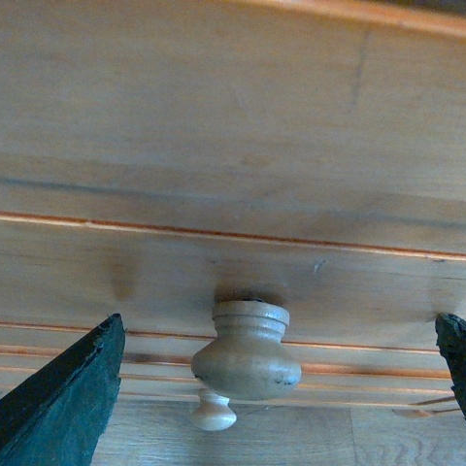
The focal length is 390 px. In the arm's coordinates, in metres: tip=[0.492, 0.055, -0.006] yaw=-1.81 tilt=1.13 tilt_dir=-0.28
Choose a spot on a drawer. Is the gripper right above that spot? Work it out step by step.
Drawer: at (224, 261)
Spot straight below the gripper: (275, 324)
Gap right in the image ≈ -0.015 m
Gap up in the image ≈ 0.001 m
Image right, in the arm's axes = (cos(yaw), sin(yaw)) = (cos(-1.81), sin(-1.81)) = (-0.237, -0.972)
Image up, in the arm's axes = (-sin(yaw), cos(yaw)) = (0.972, -0.237)
Move = gap right × image right + gap up × image up = -0.015 × (-0.237, -0.972) + 0.001 × (0.972, -0.237) = (0.005, 0.014) m
New position = tip + move = (0.492, 0.055) + (0.005, 0.014) = (0.497, 0.069) m
Length of the move = √(0.005² + 0.014²) = 0.015 m
Lined up (within 0.02 m)? 0.015 < 0.02, so yes
